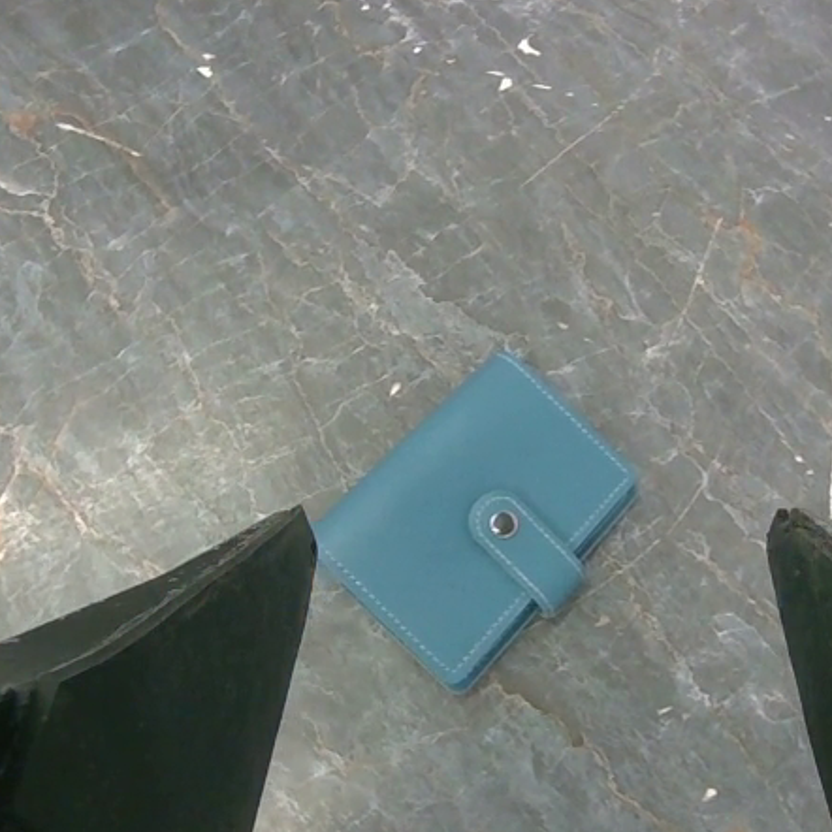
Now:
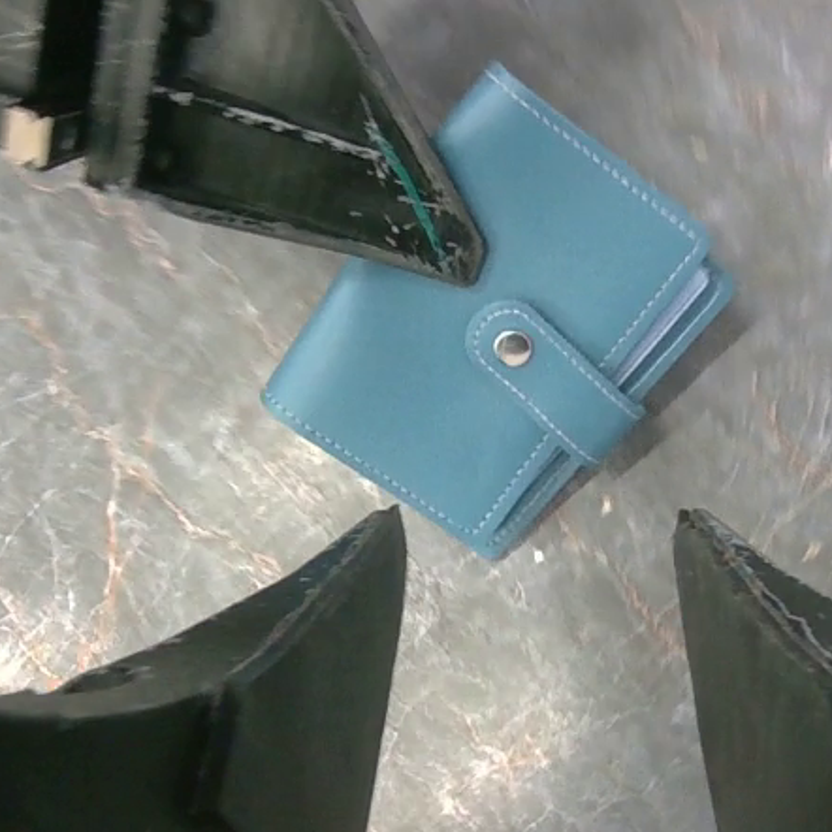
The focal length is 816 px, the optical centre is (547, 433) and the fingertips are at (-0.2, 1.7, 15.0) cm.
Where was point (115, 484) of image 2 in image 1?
[13, 478]
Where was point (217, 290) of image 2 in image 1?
[158, 334]
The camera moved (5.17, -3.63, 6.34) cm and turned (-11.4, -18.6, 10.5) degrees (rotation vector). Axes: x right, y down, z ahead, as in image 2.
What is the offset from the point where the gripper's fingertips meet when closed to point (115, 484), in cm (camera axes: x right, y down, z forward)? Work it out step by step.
Match in image 1: (13, 478)
Lens distortion: small
Without the rotation = (13, 478) rotated by (11.4, 18.6, -10.5) degrees = (334, 381)
Parallax in x = 334 - 115 = 219 px
Pixels from centre = 334 - 547 = -213 px
Depth = (focal length · move right - pixels from centre · move ahead) / parallax = (816 · 5.17 - (-213) · 6.34) / 219 = (4218.72 - (-1350.42)) / 219 = 5569.14 / 219 = 25.4 cm
Right of the camera = (x - centre x) · depth / focal length = (115 - 547) · 25.4 / 816 = -13.4 cm
Down from the camera = (y - centre y) · depth / focal length = (484 - 433) · 25.4 / 816 = 1.6 cm
From the fingertips = (right, down, depth) - fingertips = (-13.4, 1.6, 25.4) - (-0.2, 1.7, 15.0) = (-13.2, -0.1, 10.4) cm
Would closing now pinch that exact spot? no
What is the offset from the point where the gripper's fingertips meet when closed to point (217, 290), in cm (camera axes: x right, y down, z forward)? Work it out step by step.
Match in image 1: (158, 334)
Lens distortion: small
Without the rotation = (158, 334) rotated by (11.4, 18.6, -10.5) degrees = (415, 227)
Parallax in x = 415 - 217 = 198 px
Pixels from centre = 415 - 547 = -132 px
Depth = (focal length · move right - pixels from centre · move ahead) / parallax = (816 · 5.17 - (-132) · 6.34) / 198 = (4218.72 - (-836.88)) / 198 = 5055.6 / 198 = 25.5 cm
Right of the camera = (x - centre x) · depth / focal length = (217 - 547) · 25.5 / 816 = -10.3 cm
Down from the camera = (y - centre y) · depth / focal length = (290 - 433) · 25.5 / 816 = -4.5 cm
From the fingertips = (right, down, depth) - fingertips = (-10.3, -4.5, 25.5) - (-0.2, 1.7, 15.0) = (-10.1, -6.2, 10.5) cm
Would closing now pinch that exact spot? no
